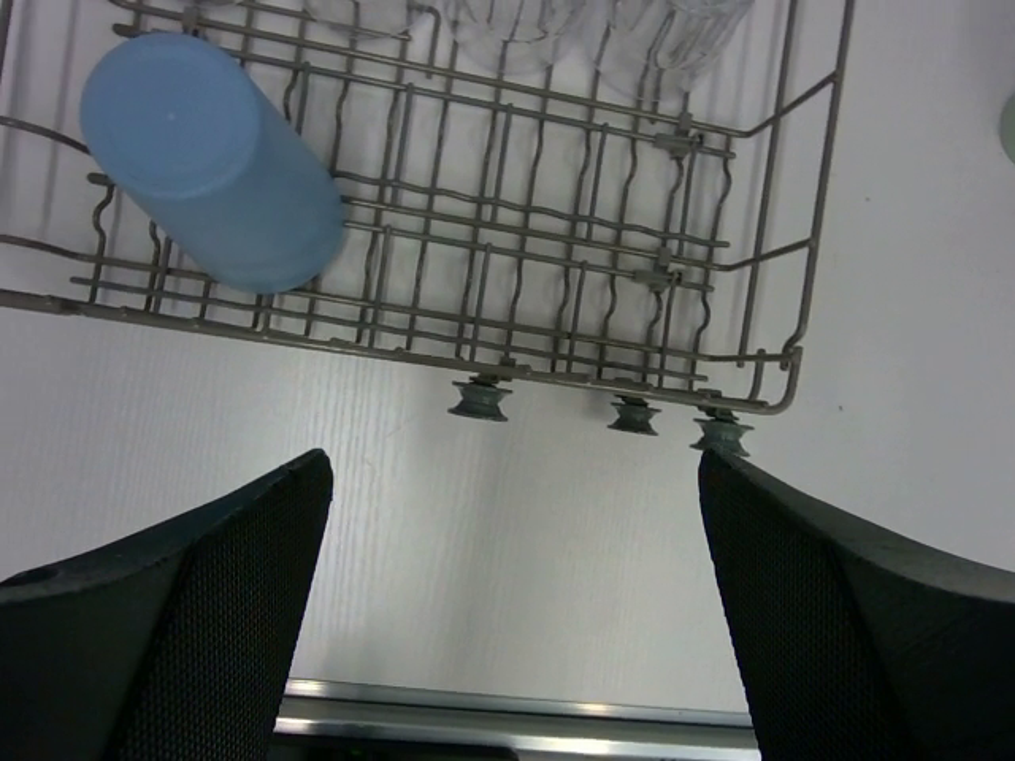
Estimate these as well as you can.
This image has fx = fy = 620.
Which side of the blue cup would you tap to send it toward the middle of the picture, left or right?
left
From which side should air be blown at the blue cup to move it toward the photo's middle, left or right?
left
